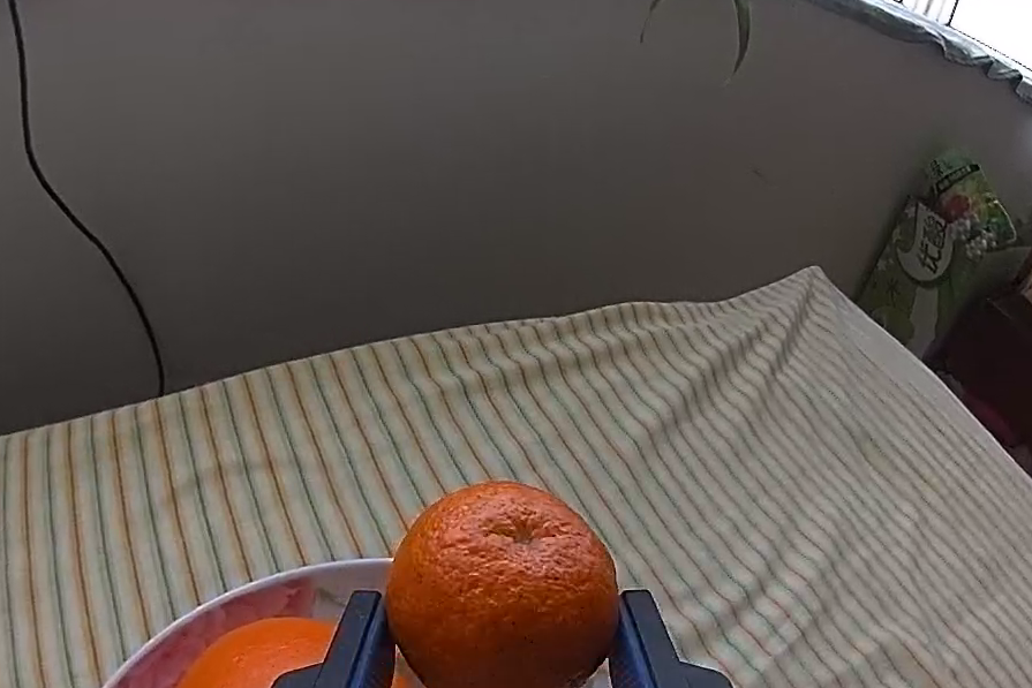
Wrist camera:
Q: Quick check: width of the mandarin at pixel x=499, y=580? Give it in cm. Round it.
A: Around 4 centimetres, I'd say.
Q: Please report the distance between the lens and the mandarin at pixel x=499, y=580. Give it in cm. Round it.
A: That's 10 centimetres.
